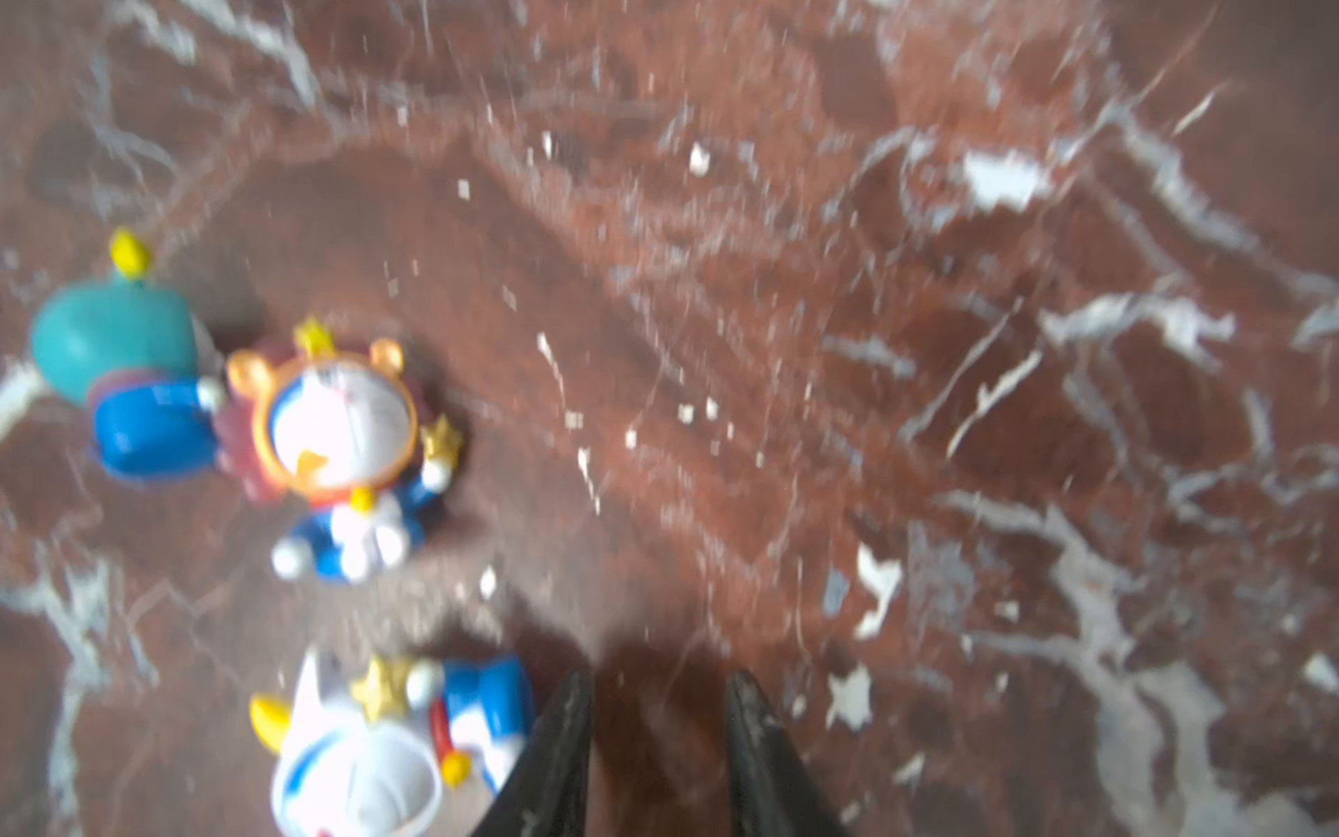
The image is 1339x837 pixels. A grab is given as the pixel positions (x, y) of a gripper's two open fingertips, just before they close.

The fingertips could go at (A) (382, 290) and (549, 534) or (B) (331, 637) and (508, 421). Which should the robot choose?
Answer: B

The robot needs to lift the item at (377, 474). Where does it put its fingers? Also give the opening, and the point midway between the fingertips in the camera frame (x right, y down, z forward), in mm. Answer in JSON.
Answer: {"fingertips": [[260, 520], [480, 406]], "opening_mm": 55, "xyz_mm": [-65, 9, 109]}

